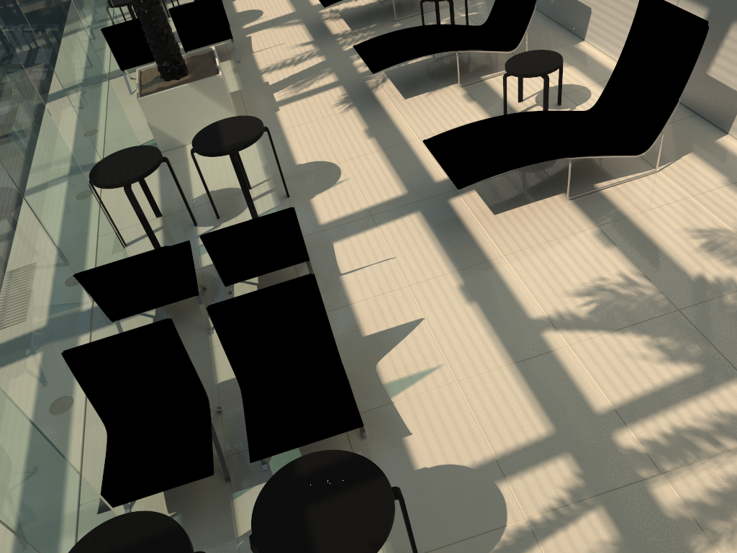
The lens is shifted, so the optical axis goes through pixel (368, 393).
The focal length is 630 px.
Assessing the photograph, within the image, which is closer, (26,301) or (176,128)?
(26,301)

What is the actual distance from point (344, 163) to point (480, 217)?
183 centimetres

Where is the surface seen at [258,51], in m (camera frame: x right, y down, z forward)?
(-1.61, -5.00, 9.18)

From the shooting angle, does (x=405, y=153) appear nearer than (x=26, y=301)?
No

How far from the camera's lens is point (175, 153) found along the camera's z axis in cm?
744

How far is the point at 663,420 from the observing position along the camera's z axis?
3.81 metres

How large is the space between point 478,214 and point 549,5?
443cm

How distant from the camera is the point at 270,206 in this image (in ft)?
20.6

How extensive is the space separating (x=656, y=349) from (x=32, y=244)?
15.1ft

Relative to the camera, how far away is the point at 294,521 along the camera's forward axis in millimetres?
2900

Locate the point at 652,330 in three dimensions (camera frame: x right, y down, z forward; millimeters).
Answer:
(1945, -433, 4299)

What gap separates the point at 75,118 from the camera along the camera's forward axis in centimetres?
706

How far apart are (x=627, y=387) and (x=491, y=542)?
1.41 meters

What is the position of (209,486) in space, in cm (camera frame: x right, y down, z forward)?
(-104, 61, 410)

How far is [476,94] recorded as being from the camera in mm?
7055

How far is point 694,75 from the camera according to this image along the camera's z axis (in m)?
5.93

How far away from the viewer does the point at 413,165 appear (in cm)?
629

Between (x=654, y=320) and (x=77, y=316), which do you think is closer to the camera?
(x=654, y=320)

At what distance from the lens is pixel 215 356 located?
4926 mm

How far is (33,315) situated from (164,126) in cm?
388

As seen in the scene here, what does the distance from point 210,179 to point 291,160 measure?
2.98ft

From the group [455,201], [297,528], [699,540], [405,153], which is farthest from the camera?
[405,153]

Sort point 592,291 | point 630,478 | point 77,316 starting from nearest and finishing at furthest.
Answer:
point 630,478 → point 592,291 → point 77,316
